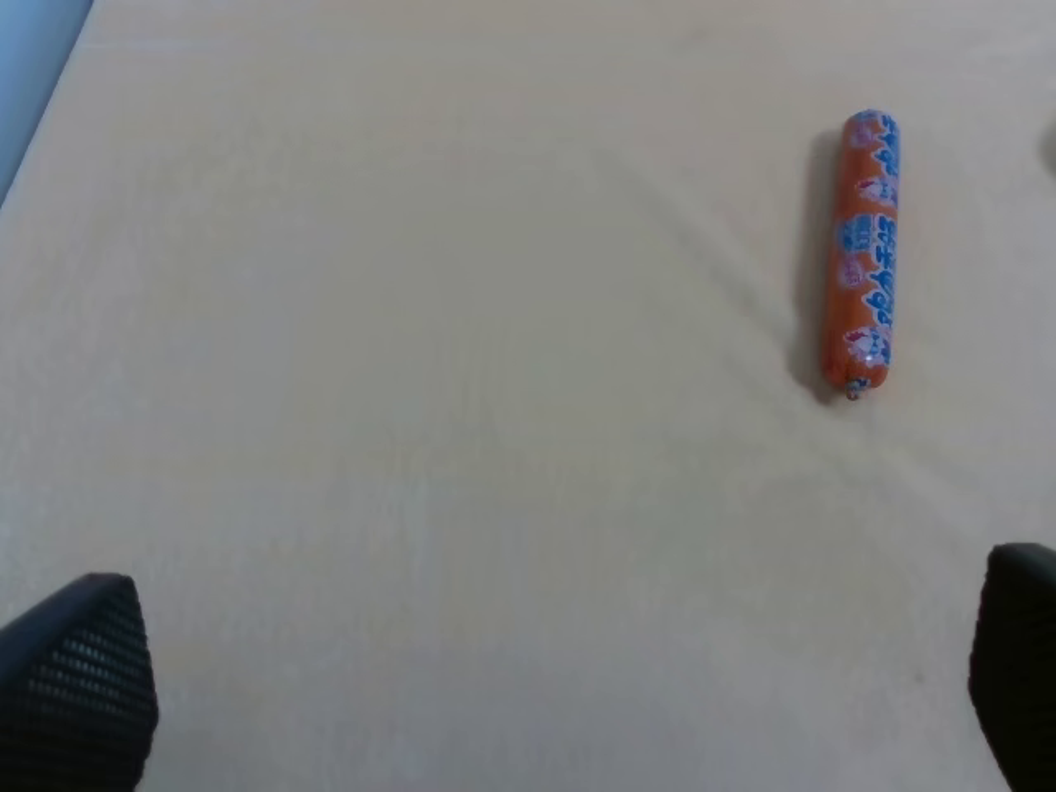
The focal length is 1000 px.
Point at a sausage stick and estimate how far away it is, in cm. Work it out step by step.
Position in the image: (867, 248)
Edges: (830, 252), (894, 256)
Span in the image = √((894 - 830)² + (256 - 252)²) = 64 px
Real span ≈ 2.7 cm
Distance from the camera = focal length · real span / span in the image = 1000 · 2.7 / 64 = 42.2 cm
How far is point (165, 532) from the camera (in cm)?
38.3
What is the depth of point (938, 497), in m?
0.40
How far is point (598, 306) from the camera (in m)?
0.45
